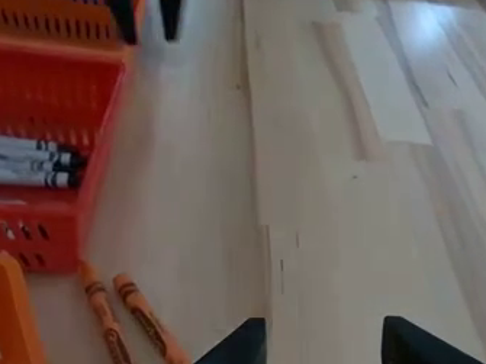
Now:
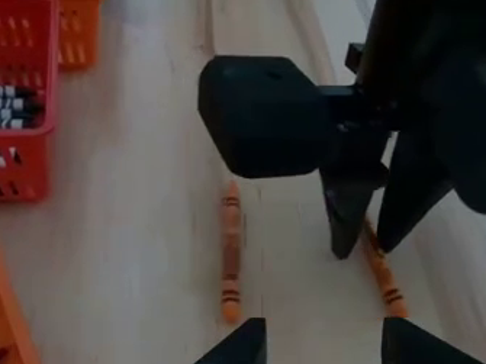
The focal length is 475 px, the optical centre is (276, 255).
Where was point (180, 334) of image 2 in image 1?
out of view
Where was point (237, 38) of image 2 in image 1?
[269, 81]
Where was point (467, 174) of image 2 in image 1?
moved
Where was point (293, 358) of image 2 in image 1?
out of view
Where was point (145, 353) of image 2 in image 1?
out of view
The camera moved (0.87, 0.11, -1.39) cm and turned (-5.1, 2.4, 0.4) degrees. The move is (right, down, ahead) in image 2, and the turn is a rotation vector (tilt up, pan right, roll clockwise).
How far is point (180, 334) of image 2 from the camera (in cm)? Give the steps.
In image 1: out of view, so can't triangulate
Depth ≈ 22.3 cm
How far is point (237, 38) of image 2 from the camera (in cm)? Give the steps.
In image 1: (269, 81)
Lens distortion: small
Without the rotation = (269, 81) rotated by (5.1, -2.4, -0.4) degrees = (247, 31)
Parallax in x = 247 − 237 = 10 px
Pixels from centre = 247 − 276 = -29 px
Depth = (focal length × move right − pixels from centre × move ahead) / parallax = (475 × 0.87 − (-29) × (-1.39)) / 10 = (413.25 − 40.31) / 10 = 372.94 / 10 = 37.3 cm
